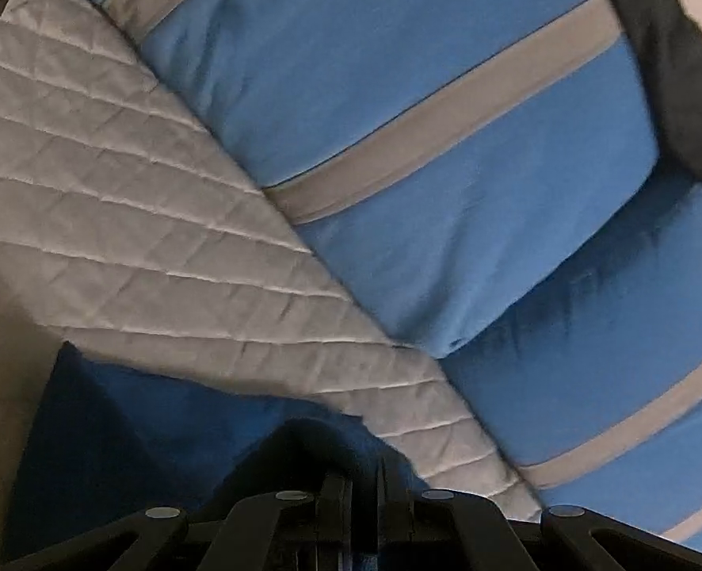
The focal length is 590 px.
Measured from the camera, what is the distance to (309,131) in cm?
40.4

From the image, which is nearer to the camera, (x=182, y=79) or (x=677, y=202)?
(x=182, y=79)

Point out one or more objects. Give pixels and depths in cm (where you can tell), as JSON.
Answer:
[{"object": "dark cloth", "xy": [683, 42], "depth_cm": 46.3}, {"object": "grey quilted bed cover", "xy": [41, 216], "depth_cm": 28.7}, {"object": "dark blue garment", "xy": [112, 431]}]

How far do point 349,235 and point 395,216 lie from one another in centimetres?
4.0

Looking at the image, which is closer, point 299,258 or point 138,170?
point 138,170

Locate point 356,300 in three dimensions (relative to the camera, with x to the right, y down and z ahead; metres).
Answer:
(0.005, 0.013, 0.493)

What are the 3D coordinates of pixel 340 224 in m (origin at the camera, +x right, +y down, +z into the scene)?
(-0.008, -0.047, 0.451)

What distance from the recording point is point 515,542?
0.081 meters

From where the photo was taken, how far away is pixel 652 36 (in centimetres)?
41.2

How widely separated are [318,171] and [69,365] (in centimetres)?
23.7

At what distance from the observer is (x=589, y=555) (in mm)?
75

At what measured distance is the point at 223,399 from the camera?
12.59 inches

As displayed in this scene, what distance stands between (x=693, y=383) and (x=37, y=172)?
59.8cm

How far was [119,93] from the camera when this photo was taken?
370 millimetres

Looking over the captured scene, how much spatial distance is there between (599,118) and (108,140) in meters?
0.363

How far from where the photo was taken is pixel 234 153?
43.5 cm

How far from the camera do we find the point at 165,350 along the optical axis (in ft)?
1.071

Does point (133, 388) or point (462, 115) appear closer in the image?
point (133, 388)
